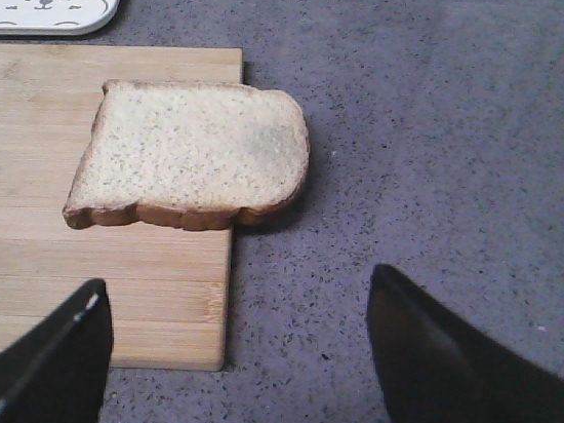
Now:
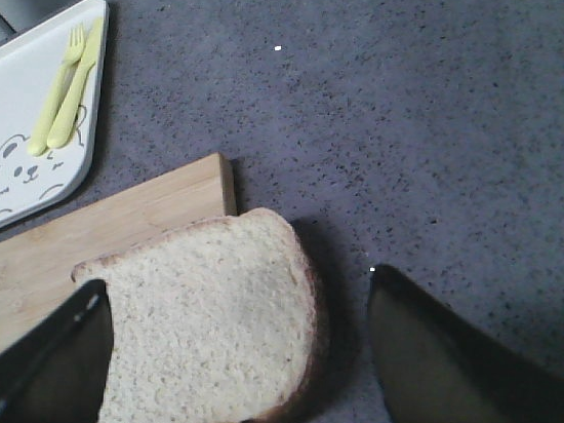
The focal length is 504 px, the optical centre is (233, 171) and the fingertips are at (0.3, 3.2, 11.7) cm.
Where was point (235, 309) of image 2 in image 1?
[247, 145]
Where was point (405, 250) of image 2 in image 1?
[361, 157]
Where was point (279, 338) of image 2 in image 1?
[277, 169]
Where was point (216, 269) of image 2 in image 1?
[237, 118]
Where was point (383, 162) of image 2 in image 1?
[360, 102]
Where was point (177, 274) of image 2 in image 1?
[203, 112]
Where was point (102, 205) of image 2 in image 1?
[125, 50]
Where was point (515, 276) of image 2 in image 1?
[426, 190]
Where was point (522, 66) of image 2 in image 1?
[466, 77]
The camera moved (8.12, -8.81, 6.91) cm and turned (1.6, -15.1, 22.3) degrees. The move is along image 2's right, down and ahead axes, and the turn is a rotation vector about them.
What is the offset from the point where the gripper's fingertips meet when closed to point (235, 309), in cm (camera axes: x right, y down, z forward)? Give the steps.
In image 1: (247, 145)
Lens distortion: small
Without the rotation = (247, 145) rotated by (-1.6, 15.1, -22.3) degrees = (372, 128)
Shift in y = 128 - 309 = -181 px
Pixels from centre = 128 - 171 = -43 px
Depth = (focal length × move down - pixels from centre × move ahead) / shift = (504 × (-8.81) - (-43) × 6.91) / (-181) = (-4440.24 - (-297.13)) / (-181) = -4143.11 / (-181) = 22.9 cm
Right of the camera = (x - centre x) × depth / focal length = (235 - 233) × 22.9 / 504 = 0.1 cm
Down from the camera = (y - centre y) × depth / focal length = (309 - 171) × 22.9 / 504 = 6.3 cm
From the fingertips = (right, down, depth) - fingertips = (0.1, 6.3, 22.9) - (0.3, 3.2, 11.7) = (-0.2, 3.1, 11.2) cm
Between the fingers? no
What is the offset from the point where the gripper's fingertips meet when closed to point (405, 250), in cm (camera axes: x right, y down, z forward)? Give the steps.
In image 1: (361, 157)
Lens distortion: small
Without the rotation = (361, 157) rotated by (-1.6, 15.1, -22.3) degrees = (498, 90)
Shift in y = 90 - 250 = -160 px
Pixels from centre = 90 - 171 = -81 px
Depth = (focal length × move down - pixels from centre × move ahead) / shift = (504 × (-8.81) - (-81) × 6.91) / (-160) = (-4440.24 - (-559.71)) / (-160) = -3880.53 / (-160) = 24.3 cm
Right of the camera = (x - centre x) × depth / focal length = (405 - 233) × 24.3 / 504 = 8.3 cm
Down from the camera = (y - centre y) × depth / focal length = (250 - 171) × 24.3 / 504 = 3.8 cm
From the fingertips = (right, down, depth) - fingertips = (8.3, 3.8, 24.3) - (0.3, 3.2, 11.7) = (8.0, 0.6, 12.6) cm
Between the fingers? no
